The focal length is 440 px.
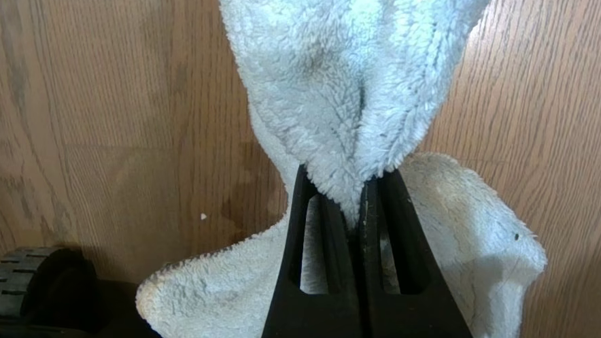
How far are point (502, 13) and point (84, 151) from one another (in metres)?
0.471

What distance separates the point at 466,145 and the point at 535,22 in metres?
0.137

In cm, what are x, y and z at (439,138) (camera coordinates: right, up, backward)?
(14.9, 3.2, -47.0)

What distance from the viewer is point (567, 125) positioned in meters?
0.456

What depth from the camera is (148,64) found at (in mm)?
468

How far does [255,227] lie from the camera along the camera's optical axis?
0.529 metres

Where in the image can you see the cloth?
(349,62)

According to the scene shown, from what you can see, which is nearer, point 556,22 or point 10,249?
point 556,22

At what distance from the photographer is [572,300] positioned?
534 millimetres

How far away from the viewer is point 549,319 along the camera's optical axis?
1.798 ft

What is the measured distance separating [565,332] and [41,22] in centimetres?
71.9

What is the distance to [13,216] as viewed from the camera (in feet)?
1.796

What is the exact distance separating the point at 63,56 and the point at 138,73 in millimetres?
82

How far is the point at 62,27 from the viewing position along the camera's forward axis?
462 millimetres

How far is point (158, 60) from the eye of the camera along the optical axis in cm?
46.6

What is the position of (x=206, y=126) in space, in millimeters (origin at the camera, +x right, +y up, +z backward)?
(-104, 45, -487)

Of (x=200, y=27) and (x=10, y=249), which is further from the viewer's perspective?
(x=10, y=249)
